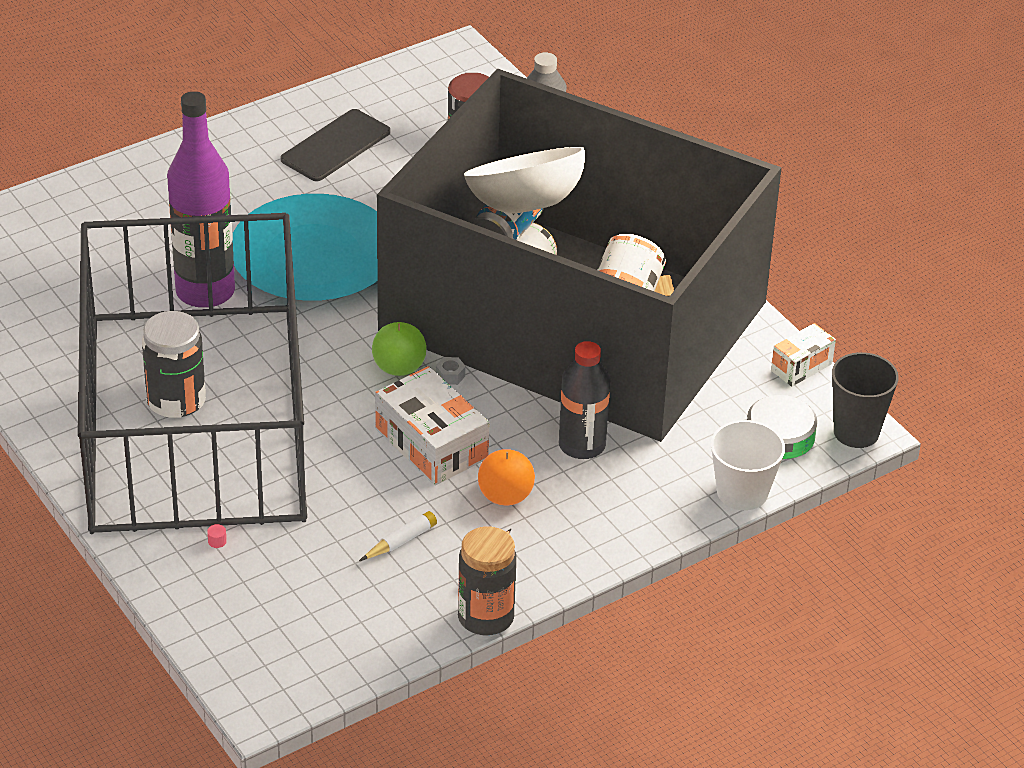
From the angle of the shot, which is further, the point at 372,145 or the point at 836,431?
the point at 372,145

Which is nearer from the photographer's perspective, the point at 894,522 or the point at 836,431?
the point at 836,431

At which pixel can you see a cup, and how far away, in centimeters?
(745, 462), 330.8 centimeters

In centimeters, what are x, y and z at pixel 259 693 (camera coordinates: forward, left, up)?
(304.7, 27.8, -34.0)

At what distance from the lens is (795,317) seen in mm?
4899

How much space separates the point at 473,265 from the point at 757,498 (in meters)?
0.442

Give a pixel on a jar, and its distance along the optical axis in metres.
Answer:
(487, 581), 3.052 metres

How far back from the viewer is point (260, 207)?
3.641 metres

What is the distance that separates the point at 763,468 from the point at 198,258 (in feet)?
2.526

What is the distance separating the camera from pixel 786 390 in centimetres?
343.3

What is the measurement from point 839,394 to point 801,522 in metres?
1.236

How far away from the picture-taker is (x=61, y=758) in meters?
4.118

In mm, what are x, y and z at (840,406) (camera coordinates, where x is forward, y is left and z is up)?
(3322, -394, -27)

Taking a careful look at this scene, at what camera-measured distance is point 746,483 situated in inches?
127.32

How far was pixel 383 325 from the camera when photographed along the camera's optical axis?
348.3 cm

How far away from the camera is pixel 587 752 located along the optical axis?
13.628 feet

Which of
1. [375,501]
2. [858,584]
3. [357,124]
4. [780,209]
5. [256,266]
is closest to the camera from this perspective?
[375,501]

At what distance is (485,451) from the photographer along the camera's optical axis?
3.317 metres

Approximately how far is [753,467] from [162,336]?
72.2cm
